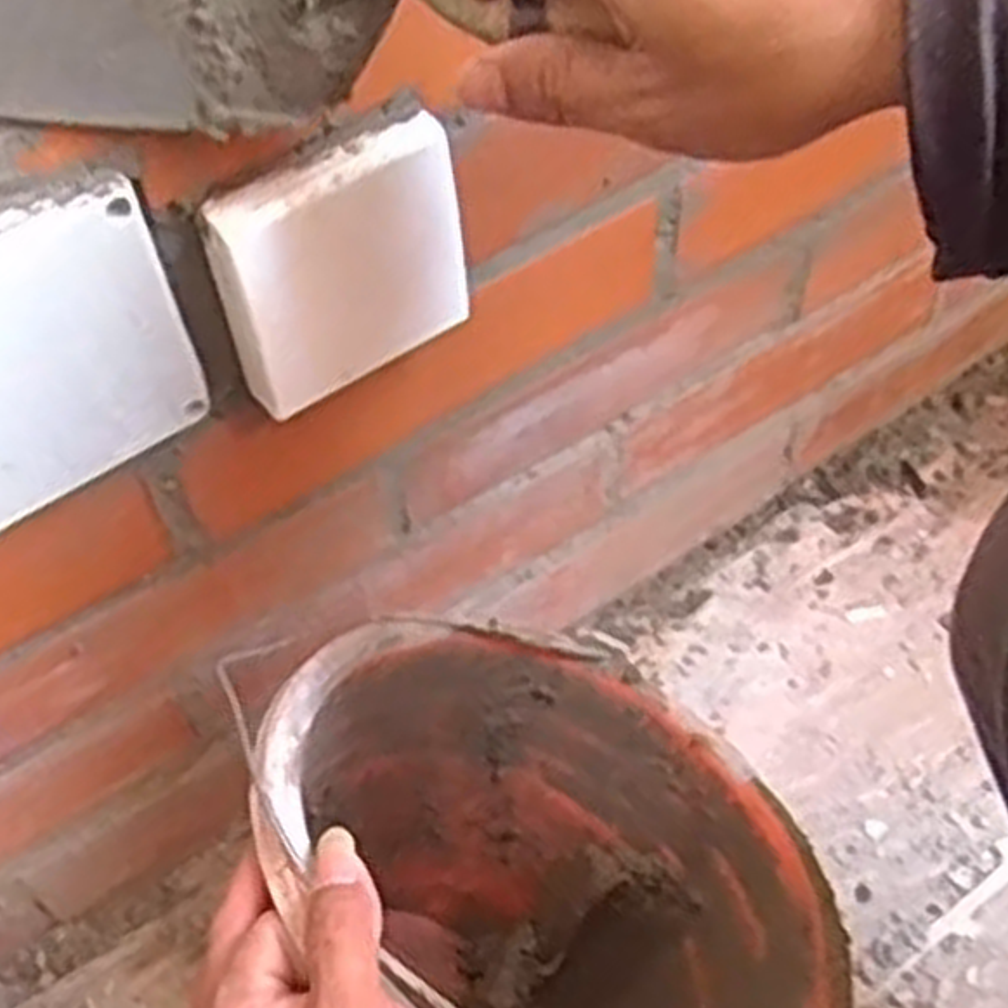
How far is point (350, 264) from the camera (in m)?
0.461
